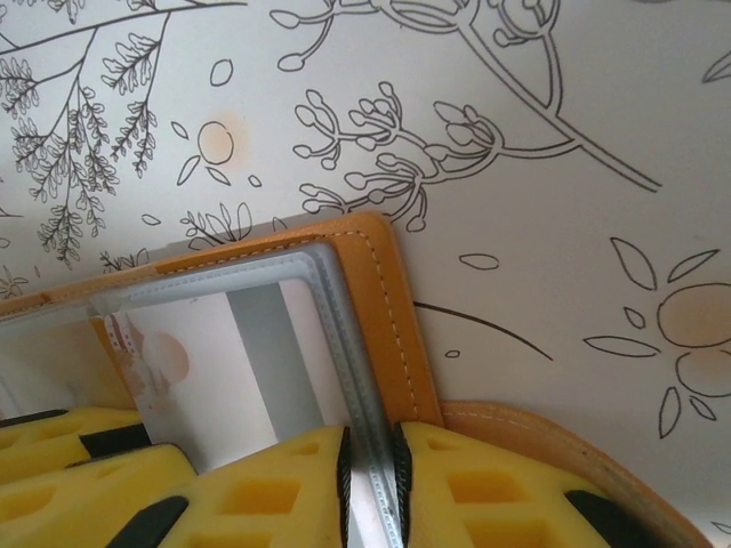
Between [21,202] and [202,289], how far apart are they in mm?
70

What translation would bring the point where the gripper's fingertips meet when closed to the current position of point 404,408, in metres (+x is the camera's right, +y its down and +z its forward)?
(0.006, -0.008, -0.003)

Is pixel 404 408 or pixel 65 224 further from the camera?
pixel 65 224

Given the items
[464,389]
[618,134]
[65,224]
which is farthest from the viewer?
[65,224]

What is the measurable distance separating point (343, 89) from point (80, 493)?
8.9cm

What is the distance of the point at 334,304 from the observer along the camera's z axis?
8.6 centimetres

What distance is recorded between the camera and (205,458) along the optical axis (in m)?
0.110

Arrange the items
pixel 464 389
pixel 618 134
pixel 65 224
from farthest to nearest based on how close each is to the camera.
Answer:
pixel 65 224, pixel 464 389, pixel 618 134

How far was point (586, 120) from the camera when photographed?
67 mm

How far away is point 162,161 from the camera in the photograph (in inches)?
3.91

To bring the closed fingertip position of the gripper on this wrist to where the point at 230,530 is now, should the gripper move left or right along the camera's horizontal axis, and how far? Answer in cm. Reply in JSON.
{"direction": "left", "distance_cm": 1.9}

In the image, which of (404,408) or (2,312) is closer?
(404,408)

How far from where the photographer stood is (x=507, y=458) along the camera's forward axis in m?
0.073

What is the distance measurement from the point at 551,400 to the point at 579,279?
0.079 feet

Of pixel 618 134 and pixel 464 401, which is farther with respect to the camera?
pixel 464 401

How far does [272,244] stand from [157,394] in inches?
2.00

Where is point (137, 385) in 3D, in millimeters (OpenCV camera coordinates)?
(-57, 27, 109)

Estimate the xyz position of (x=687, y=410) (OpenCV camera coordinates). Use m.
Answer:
(0.054, 0.023, 0.074)

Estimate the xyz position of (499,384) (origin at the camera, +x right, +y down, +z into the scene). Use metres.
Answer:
(0.025, 0.021, 0.086)

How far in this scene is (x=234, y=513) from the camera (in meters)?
0.063

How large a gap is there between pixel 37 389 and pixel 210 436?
73mm

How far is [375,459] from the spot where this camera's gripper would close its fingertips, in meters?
0.004

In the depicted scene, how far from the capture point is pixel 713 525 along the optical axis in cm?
7.9

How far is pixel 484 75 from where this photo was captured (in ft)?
0.231

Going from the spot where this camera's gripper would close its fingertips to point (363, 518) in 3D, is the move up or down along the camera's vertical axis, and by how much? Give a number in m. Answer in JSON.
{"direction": "down", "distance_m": 0.019}

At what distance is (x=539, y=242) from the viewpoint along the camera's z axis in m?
0.075

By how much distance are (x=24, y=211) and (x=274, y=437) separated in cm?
9.4
